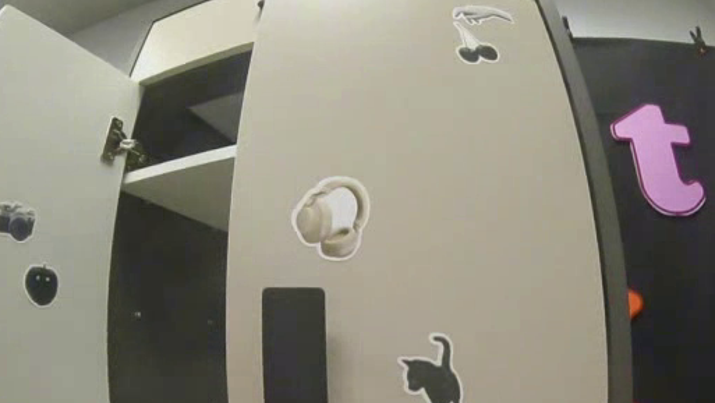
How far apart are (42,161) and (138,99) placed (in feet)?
0.625

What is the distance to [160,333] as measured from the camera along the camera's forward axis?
0.539 metres

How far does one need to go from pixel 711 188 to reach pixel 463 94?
761 mm

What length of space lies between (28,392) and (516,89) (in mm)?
546

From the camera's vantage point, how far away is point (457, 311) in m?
0.293

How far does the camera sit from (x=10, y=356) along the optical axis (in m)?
0.298

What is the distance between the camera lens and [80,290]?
1.344 ft

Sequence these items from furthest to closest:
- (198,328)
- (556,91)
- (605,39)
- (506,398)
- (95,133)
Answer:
(605,39), (198,328), (95,133), (556,91), (506,398)

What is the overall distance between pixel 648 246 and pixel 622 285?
1.957 feet

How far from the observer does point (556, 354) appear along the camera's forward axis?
270 mm

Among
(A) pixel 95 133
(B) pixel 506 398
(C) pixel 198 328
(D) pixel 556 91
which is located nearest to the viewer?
(B) pixel 506 398

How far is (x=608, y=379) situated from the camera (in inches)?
10.13

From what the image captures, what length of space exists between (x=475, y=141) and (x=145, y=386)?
0.505 meters

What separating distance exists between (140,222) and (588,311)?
0.523 m

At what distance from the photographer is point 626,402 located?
244 mm

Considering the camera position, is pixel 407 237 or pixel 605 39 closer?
pixel 407 237

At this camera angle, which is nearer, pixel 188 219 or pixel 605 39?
pixel 188 219

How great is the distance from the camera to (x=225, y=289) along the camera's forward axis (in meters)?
0.714

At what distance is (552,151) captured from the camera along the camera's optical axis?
0.332 meters

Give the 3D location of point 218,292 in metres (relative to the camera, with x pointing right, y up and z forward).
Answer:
(-0.232, -0.161, 0.695)

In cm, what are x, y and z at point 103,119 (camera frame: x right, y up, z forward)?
(-30.5, 12.8, 47.5)

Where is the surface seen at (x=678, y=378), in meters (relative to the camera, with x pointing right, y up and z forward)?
(0.618, -0.352, 0.627)

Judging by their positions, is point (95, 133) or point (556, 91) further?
point (95, 133)
